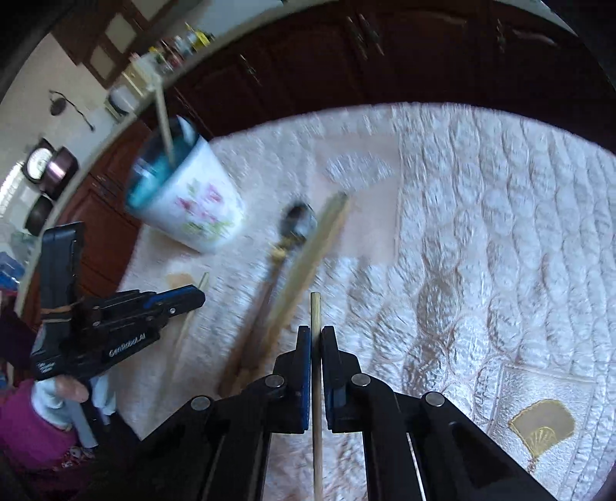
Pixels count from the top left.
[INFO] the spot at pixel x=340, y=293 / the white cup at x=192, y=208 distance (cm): 16.6
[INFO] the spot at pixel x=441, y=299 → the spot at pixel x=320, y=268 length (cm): 10.2
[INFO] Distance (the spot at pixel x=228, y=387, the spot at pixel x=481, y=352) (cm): 20.2
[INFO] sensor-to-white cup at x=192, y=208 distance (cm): 21.2
